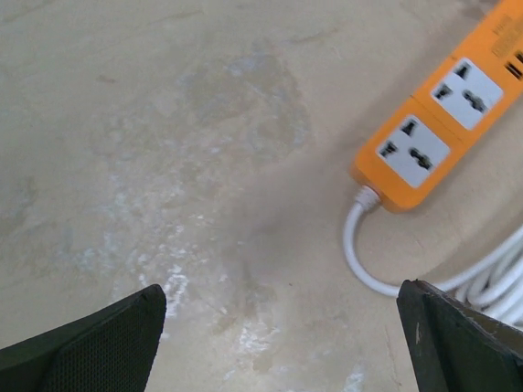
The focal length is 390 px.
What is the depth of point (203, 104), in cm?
26.8
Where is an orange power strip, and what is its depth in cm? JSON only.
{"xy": [453, 109], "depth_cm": 24.0}
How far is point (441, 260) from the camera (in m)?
0.267
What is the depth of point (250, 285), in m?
0.264
